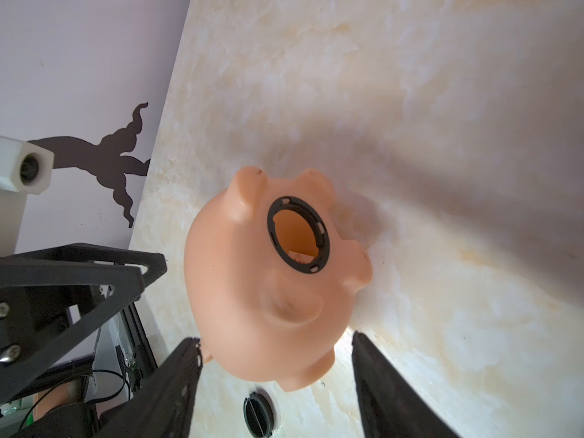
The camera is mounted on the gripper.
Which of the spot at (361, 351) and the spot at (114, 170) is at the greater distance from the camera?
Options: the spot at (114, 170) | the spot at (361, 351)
the spot at (114, 170)
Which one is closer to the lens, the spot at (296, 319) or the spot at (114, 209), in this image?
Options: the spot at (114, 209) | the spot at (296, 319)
the spot at (296, 319)
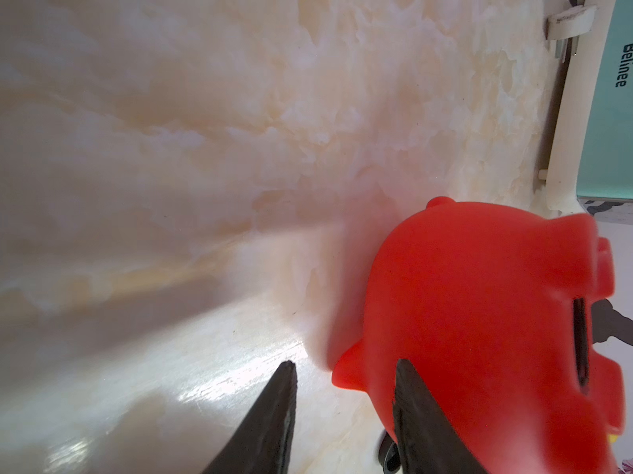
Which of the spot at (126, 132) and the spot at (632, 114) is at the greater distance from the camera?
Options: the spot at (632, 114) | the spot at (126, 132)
the spot at (632, 114)
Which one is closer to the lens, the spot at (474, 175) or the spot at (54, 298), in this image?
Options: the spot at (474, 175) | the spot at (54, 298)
the spot at (54, 298)
